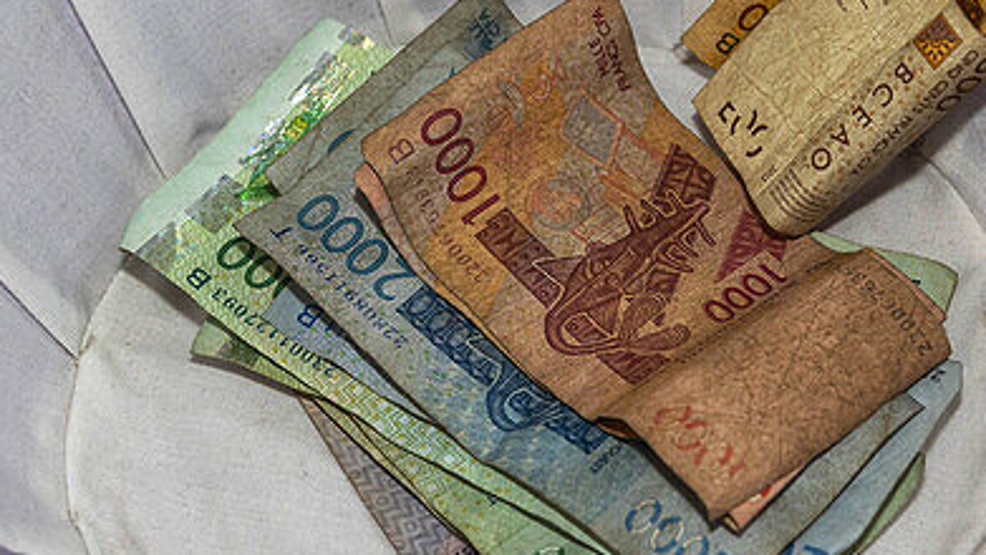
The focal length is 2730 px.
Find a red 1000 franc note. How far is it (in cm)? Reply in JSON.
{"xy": [639, 261], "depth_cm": 55.0}
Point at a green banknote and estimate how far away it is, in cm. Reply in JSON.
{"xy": [493, 531], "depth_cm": 53.1}
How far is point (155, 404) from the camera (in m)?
0.554
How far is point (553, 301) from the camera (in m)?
0.543
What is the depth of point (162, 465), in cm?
54.4
